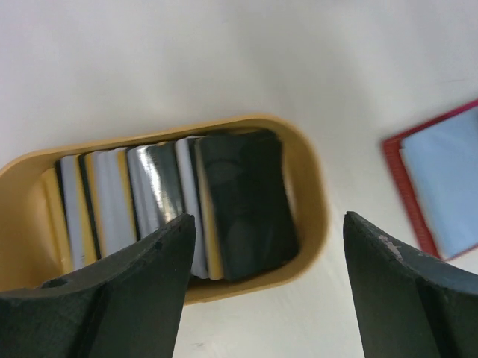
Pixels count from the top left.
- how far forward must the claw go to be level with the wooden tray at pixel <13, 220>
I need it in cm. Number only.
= 2.1
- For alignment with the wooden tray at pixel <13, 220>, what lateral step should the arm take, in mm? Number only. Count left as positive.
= 151
